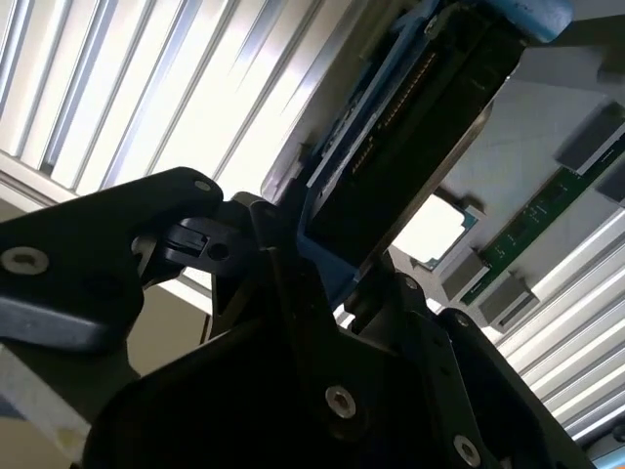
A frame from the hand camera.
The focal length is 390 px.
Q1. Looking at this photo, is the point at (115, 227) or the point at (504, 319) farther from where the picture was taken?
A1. the point at (504, 319)

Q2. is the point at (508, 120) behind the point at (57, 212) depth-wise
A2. yes

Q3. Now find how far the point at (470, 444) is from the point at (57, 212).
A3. 9.1 centimeters

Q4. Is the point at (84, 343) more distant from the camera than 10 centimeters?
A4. no

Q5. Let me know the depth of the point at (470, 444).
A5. 6.8 centimeters

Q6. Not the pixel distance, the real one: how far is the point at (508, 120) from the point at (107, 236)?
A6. 22.9 centimeters

